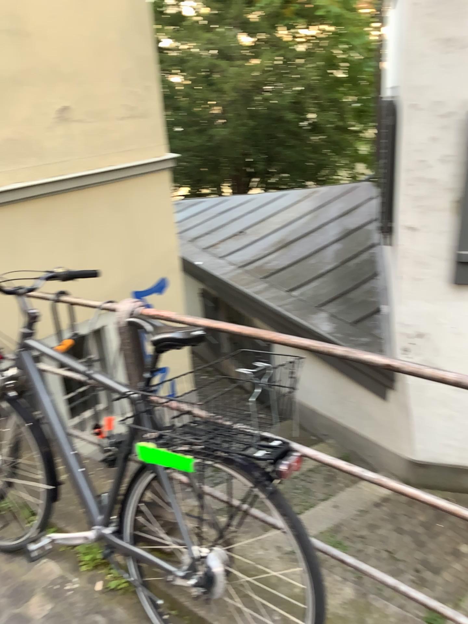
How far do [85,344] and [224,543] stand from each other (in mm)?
3276

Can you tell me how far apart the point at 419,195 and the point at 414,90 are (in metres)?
0.70

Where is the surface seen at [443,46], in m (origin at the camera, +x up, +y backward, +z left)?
(1.69, -3.32, -1.34)

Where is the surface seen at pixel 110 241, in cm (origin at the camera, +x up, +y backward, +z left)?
(58, -439, 106)

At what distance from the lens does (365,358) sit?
4.02ft

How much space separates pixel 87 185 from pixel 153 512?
9.88 ft

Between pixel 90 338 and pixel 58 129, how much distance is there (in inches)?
68.3

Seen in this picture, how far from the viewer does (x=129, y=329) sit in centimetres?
166

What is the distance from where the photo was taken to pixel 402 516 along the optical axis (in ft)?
13.9

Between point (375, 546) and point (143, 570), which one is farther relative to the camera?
point (375, 546)

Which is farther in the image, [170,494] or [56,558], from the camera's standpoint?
[56,558]

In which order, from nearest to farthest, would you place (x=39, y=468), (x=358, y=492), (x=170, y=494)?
1. (x=170, y=494)
2. (x=39, y=468)
3. (x=358, y=492)

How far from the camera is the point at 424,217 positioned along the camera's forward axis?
3713mm

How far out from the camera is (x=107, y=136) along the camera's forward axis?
414 centimetres

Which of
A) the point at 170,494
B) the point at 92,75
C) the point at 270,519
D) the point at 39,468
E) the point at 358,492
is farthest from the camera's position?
the point at 358,492

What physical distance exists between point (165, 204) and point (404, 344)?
2.42m

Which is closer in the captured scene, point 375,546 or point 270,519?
point 270,519

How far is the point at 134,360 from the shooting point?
1.67 meters

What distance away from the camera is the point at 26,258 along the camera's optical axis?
12.6 ft

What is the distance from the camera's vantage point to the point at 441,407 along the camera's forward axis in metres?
4.26

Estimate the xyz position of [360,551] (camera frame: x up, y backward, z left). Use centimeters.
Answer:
(-188, -404, -98)

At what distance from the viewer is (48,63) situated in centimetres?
366

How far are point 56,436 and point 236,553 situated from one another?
776mm
